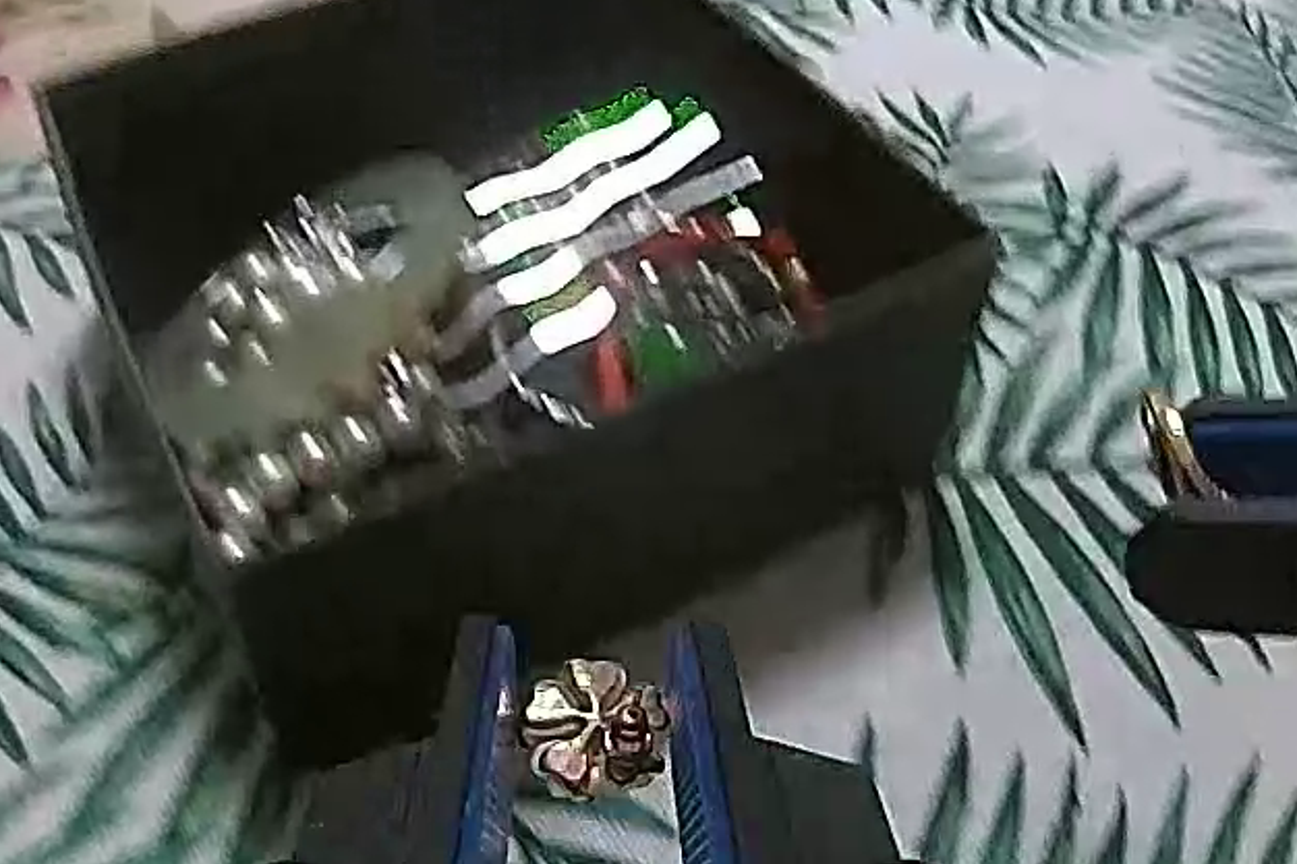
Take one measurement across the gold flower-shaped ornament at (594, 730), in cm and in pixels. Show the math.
Actual span ≈ 1.5 cm
Edge pixels: (594, 659), (594, 796)
Span in the image = 796 − 659 = 137 px
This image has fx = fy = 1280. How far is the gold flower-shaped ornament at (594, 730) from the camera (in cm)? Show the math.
Depth = focal length × actual span ÷ span in the image = 1280 × 1.5 ÷ 137 = 14.0 cm
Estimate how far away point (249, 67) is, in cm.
24.5
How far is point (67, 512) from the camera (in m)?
0.224
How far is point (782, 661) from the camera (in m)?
0.205
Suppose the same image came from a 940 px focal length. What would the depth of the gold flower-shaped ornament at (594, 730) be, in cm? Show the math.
Depth = focal length × actual span ÷ span in the image = 940 × 1.5 ÷ 137 = 10.3 cm
